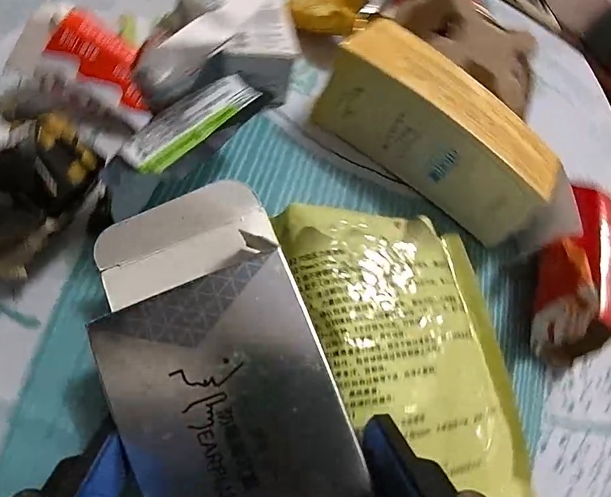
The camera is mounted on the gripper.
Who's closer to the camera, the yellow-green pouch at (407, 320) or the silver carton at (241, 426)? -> silver carton
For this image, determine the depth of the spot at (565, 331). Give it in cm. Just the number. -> 14.8
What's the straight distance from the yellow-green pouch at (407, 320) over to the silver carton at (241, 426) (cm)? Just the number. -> 7.1
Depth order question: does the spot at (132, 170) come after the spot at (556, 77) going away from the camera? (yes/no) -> No
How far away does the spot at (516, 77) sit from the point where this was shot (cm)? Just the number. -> 19.5
